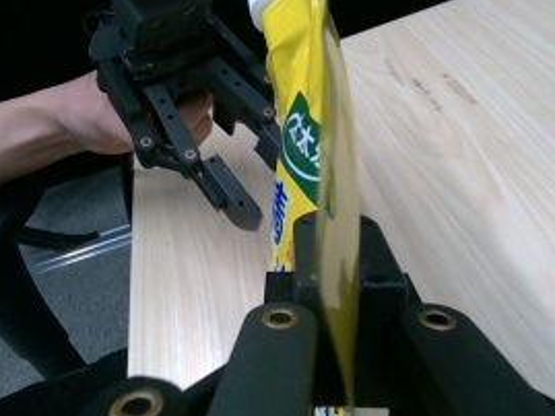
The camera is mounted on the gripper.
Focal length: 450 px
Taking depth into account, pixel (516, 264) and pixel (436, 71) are 20.8 centimeters apart.
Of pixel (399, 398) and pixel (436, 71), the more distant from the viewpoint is pixel (436, 71).
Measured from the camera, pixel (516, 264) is 25.1 centimeters away.
